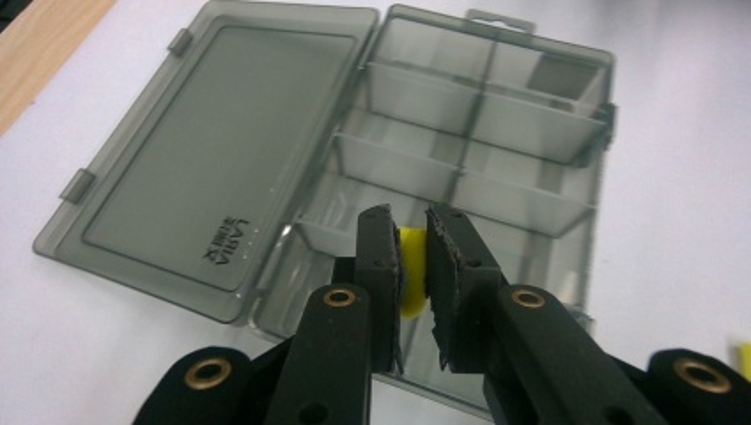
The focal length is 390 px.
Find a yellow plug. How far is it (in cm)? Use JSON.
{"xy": [410, 234], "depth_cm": 10.4}
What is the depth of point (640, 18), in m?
0.277
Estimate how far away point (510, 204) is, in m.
0.195
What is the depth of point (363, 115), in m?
0.245
